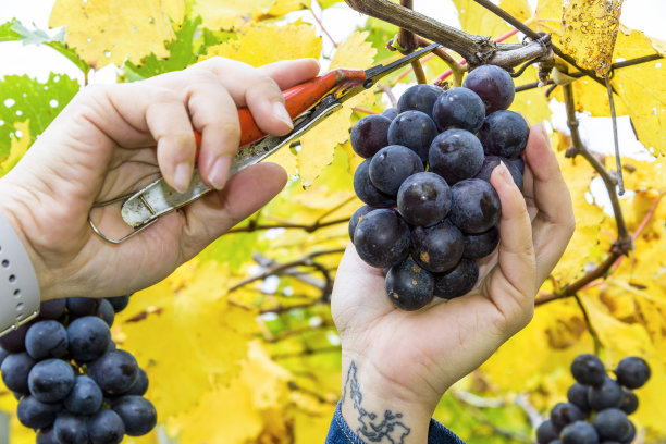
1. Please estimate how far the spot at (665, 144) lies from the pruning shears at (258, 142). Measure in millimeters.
About 232 mm.
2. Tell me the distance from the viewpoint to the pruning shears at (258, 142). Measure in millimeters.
That's 449 mm.
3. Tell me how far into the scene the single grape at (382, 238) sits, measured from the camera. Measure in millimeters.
The camera is 425 mm from the single grape at (382, 238).
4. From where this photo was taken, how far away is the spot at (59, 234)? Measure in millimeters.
The spot at (59, 234) sits about 446 mm away.
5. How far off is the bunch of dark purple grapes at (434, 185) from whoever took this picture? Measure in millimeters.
About 413 mm.
